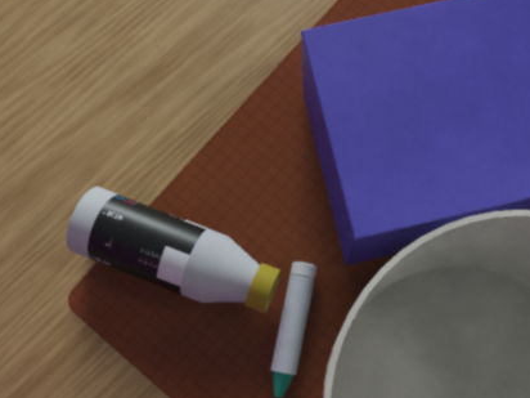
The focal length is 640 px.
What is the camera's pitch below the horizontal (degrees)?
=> 74
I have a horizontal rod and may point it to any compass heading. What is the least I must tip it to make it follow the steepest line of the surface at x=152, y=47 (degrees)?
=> 0
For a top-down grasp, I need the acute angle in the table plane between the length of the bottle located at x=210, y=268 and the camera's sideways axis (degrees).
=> 22
